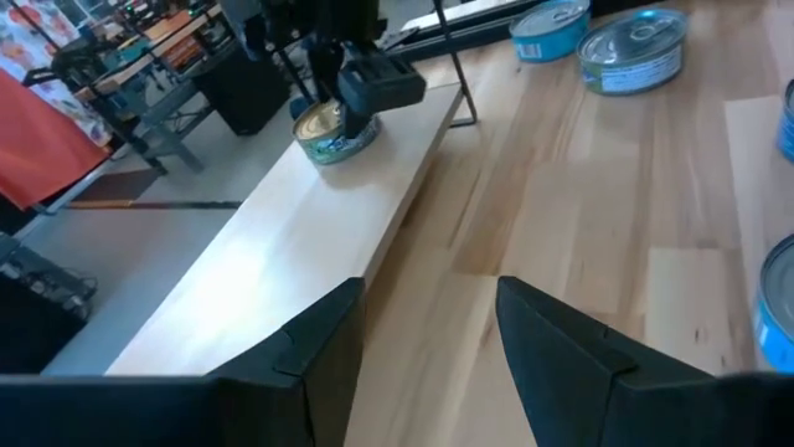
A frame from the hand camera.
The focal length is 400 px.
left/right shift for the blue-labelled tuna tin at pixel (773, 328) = Right by 5.8 inches.
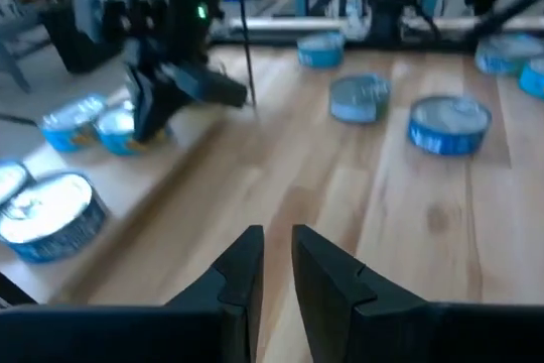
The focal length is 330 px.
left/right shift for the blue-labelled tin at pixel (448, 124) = Right by 8.4 inches.
